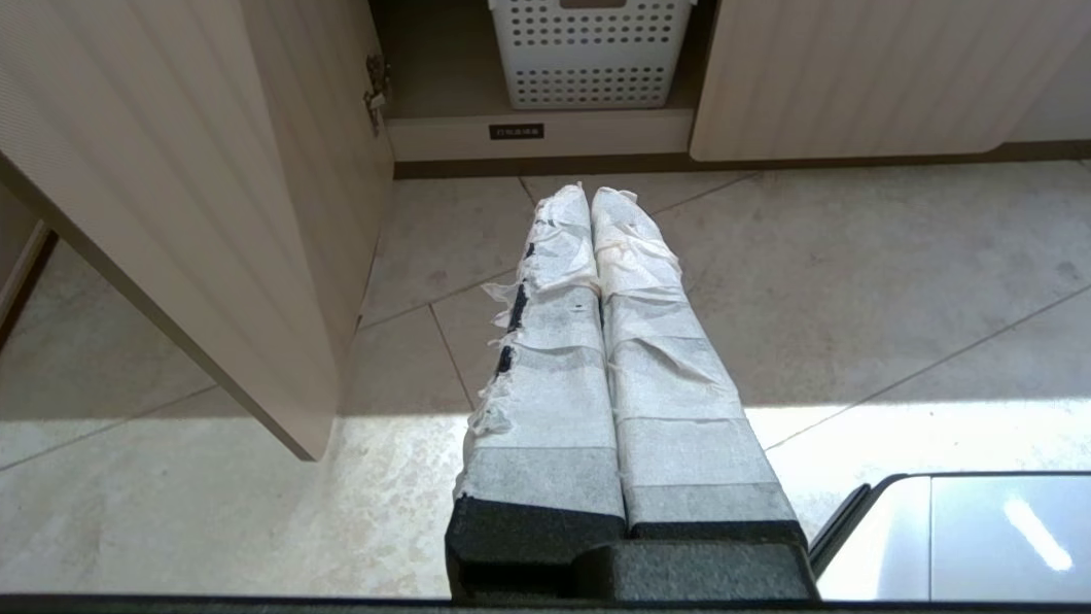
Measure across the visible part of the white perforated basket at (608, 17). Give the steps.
Physical size ≈ 23.4 cm
Endpoints: (498, 37), (695, 3)
Size in the image = √((695 − 498)² + (37 − 3)²) = 200 px
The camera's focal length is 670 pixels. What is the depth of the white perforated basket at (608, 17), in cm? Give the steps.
Depth = focal length × physical size / size in the image = 670 × 23.4 / 200 = 78.4 cm
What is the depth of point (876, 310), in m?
0.81
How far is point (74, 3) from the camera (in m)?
0.35
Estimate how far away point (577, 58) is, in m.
0.84
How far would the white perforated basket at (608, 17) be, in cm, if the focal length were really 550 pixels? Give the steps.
Depth = focal length × physical size / size in the image = 550 × 23.4 / 200 = 64.3 cm
